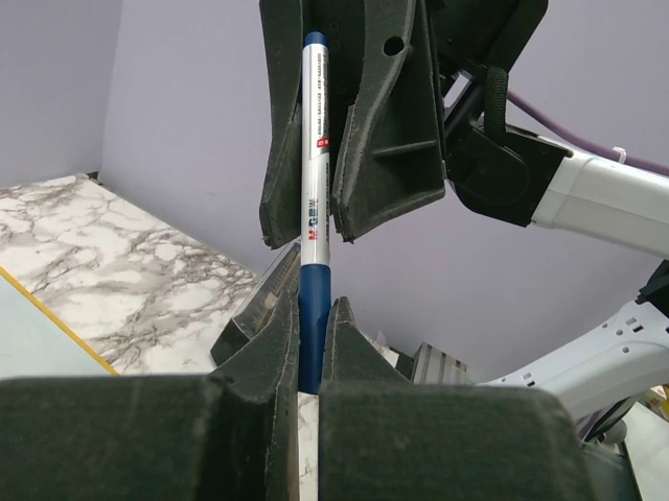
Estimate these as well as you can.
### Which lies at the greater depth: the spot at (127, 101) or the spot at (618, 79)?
It's the spot at (127, 101).

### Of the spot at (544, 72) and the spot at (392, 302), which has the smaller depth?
The spot at (544, 72) is closer.

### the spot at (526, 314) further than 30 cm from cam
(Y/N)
Y

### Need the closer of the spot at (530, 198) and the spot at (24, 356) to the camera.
Should be the spot at (530, 198).

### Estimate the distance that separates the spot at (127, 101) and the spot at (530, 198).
I'd say 78 cm.

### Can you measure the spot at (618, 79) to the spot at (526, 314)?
~37 cm

